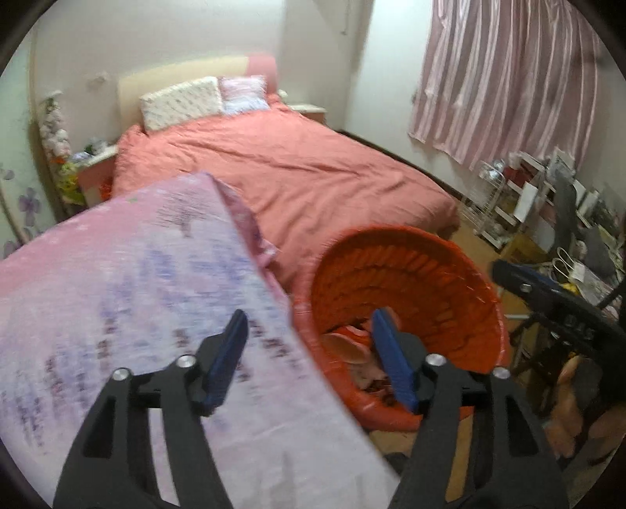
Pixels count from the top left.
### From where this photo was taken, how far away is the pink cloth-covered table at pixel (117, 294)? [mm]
192 mm

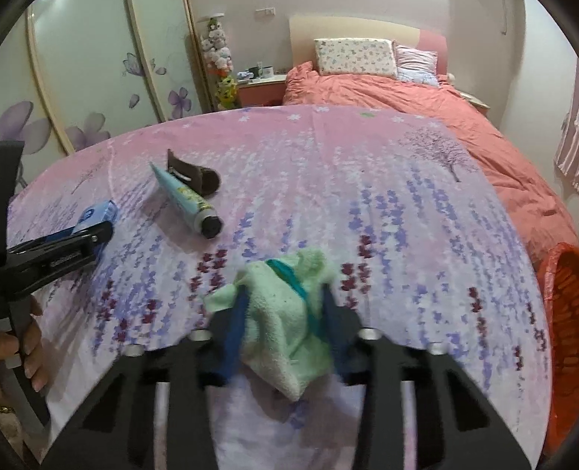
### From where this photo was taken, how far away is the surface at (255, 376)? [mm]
103 mm

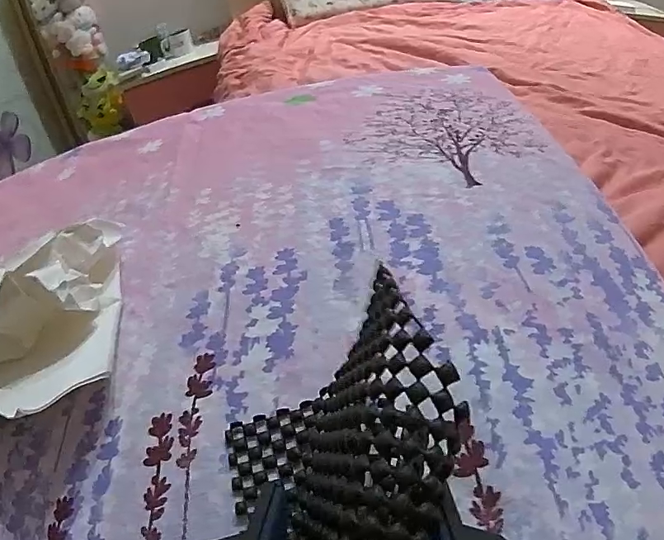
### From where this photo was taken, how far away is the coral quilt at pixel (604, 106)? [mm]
886 mm

